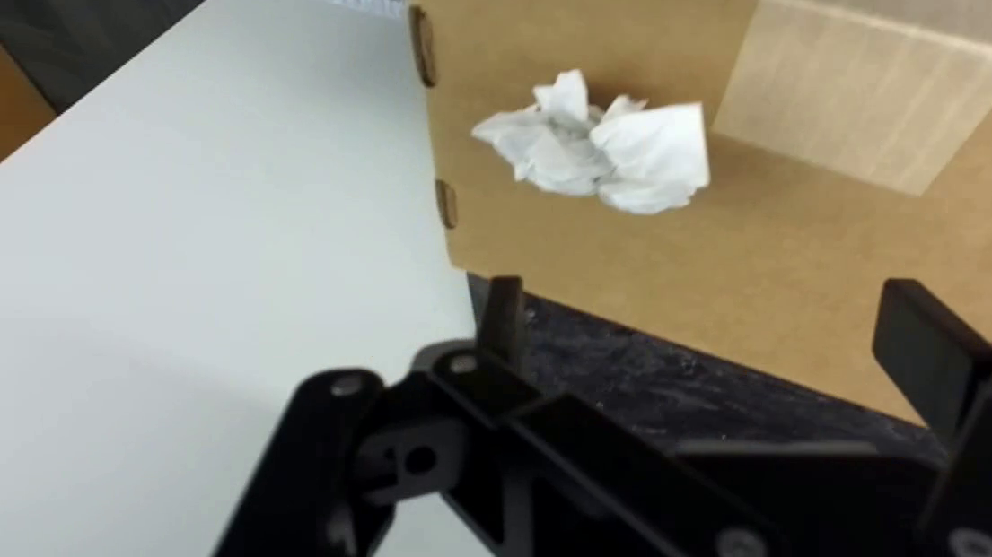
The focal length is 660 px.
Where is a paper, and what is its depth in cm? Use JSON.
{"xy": [624, 152], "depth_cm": 21.8}
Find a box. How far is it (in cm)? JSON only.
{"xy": [903, 47], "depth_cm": 19.0}
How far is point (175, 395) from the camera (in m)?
0.594
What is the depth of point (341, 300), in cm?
65.3
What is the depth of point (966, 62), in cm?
18.7
